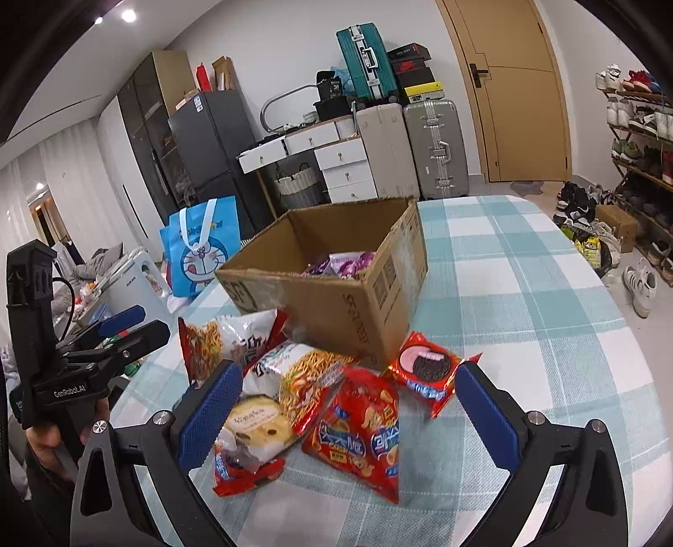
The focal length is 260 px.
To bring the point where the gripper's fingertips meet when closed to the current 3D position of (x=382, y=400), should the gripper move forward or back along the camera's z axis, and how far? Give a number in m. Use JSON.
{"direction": "forward", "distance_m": 0.042}

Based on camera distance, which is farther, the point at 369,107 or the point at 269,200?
the point at 269,200

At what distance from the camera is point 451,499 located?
5.23 inches

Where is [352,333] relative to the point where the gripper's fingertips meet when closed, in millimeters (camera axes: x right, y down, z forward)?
(2, 1, 96)

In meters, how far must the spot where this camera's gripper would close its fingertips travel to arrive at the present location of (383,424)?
0.063

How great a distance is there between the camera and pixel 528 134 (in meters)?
2.107

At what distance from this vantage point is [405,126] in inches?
78.18

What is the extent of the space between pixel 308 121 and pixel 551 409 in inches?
113.06

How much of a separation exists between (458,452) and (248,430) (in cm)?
17.2

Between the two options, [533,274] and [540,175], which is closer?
[533,274]

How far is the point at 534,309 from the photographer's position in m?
0.248

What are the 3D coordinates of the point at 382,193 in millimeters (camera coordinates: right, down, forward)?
(337, -973, 2429)

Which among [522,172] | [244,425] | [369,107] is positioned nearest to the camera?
[244,425]

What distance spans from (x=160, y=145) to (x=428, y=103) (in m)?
3.012

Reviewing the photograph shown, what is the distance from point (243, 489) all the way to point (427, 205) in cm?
63.4

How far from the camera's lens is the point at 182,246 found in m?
0.682

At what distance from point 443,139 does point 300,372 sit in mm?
2447

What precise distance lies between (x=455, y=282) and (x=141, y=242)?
4415 mm

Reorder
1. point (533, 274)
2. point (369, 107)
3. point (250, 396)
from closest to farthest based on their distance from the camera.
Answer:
point (250, 396) < point (533, 274) < point (369, 107)

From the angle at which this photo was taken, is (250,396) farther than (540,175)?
No

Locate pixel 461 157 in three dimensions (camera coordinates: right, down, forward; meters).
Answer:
(1.058, -1.252, 2.021)

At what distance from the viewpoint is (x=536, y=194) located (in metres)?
2.047

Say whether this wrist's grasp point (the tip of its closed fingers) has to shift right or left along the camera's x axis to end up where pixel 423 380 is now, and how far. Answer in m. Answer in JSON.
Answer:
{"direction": "right", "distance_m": 0.061}

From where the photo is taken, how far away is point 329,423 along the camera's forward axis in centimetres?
16.2

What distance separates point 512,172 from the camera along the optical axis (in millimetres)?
2433

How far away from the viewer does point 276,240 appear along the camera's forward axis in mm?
386

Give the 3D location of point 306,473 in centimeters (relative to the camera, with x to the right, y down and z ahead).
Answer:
(-3.7, 15.9, 18.3)
